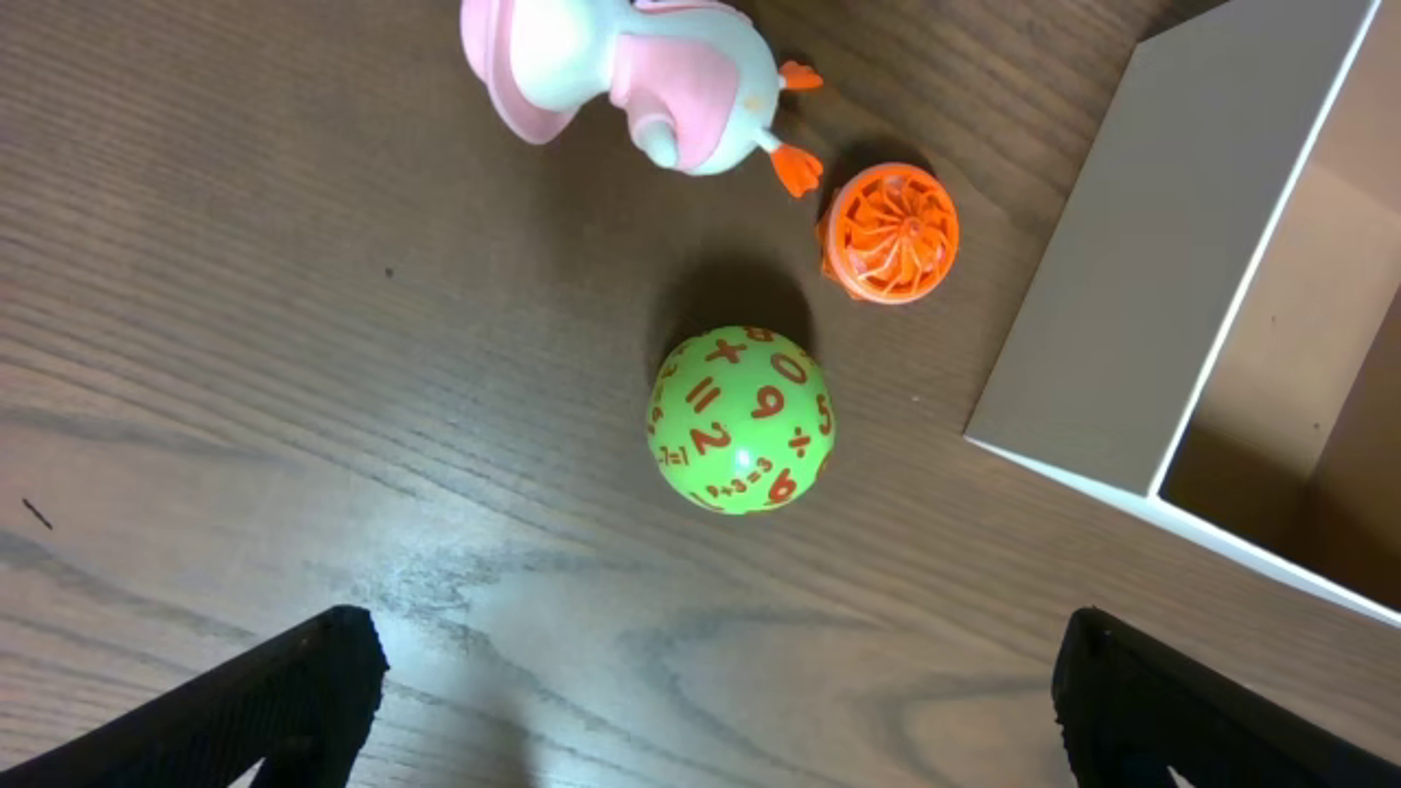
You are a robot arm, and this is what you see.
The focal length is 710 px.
### Measure the width of the green number ball at x=743, y=416 from the image. No need to be exact.
Probably around 63 millimeters.

### Is the orange ridged ball at x=892, y=228 more than 100 millimeters wide, edge to edge? True or false?
False

### How far is the pink-and-white duck toy at x=624, y=77 located from the orange ridged ball at x=892, y=228? No need to be exact.
109 millimeters or so.

### Distance from camera: which is greater, the orange ridged ball at x=892, y=228 or the pink-and-white duck toy?
The orange ridged ball is deeper.

### camera to the green number ball at x=743, y=416 distance pls
No need to be exact.
221 millimeters, roughly.

